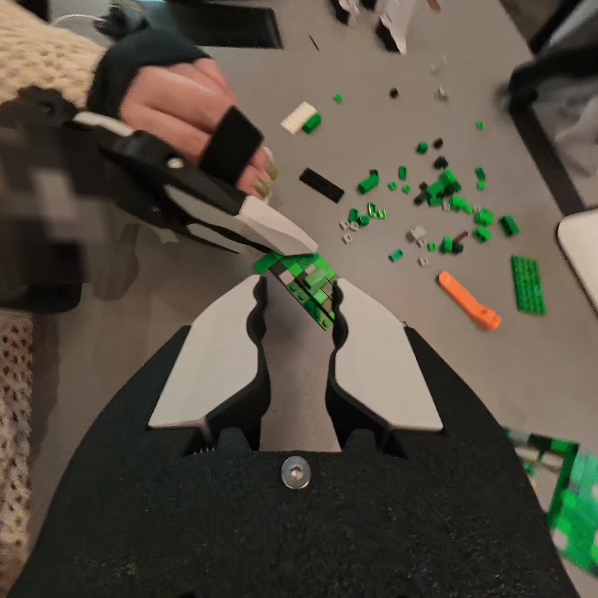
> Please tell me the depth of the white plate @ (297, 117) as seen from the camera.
283 mm
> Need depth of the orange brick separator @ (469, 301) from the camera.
255 mm
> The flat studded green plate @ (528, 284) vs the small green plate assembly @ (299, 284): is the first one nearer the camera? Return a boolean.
false
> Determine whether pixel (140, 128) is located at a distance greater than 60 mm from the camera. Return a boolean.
true
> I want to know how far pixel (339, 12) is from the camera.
387 mm
